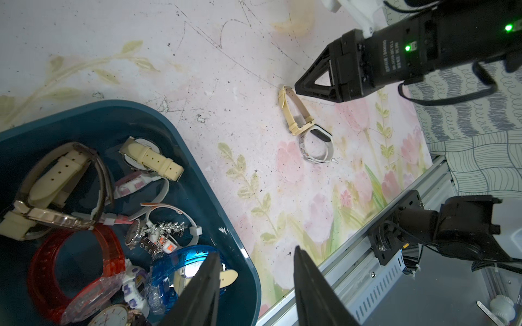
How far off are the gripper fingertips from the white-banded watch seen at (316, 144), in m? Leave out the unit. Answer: 0.273
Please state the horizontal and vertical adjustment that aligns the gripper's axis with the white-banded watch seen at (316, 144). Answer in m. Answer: right: 0.108, then down: 0.041
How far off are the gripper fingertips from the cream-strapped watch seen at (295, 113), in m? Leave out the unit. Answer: 0.263
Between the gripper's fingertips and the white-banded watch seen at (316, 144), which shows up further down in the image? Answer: the gripper's fingertips
